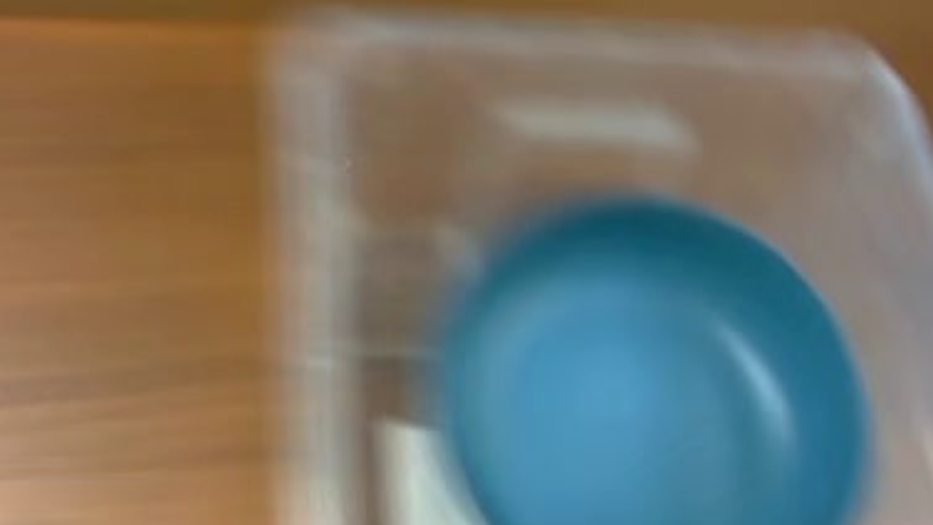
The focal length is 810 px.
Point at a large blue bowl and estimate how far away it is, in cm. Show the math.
Location: (649, 402)
Opposite edges: (465, 490), (838, 330)
Span in the image = √((838 − 465)² + (490 − 330)²) = 406 px
Real span ≈ 19.2 cm
Distance from the camera = focal length × real span / span in the image = 810 × 19.2 / 406 = 38.3 cm
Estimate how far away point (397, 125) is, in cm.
36.6
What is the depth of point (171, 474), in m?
0.376
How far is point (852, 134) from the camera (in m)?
0.374
